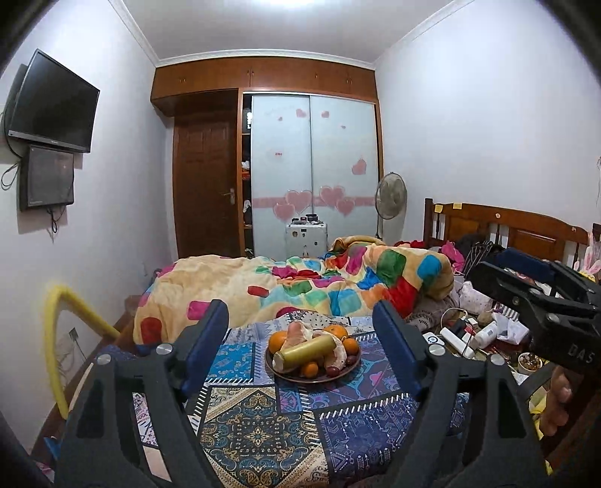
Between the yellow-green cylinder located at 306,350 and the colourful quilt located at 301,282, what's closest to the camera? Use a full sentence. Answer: The nearer to the camera, of the yellow-green cylinder located at 306,350 and the colourful quilt located at 301,282, is the yellow-green cylinder.
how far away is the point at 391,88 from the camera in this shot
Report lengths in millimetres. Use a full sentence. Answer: The camera is separated from the point at 391,88 by 1927 mm.
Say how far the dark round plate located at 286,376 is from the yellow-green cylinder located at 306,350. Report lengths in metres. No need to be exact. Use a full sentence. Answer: The vector from the dark round plate located at 286,376 to the yellow-green cylinder located at 306,350 has a length of 0.07 m.
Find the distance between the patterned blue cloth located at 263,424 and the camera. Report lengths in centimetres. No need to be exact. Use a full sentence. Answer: Seen from the camera, the patterned blue cloth located at 263,424 lies at a depth of 27 cm.
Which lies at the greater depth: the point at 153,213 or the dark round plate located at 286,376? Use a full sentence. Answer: Of the point at 153,213 and the dark round plate located at 286,376, the more distant from the viewpoint is the point at 153,213.
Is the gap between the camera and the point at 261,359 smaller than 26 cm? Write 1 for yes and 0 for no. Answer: 0
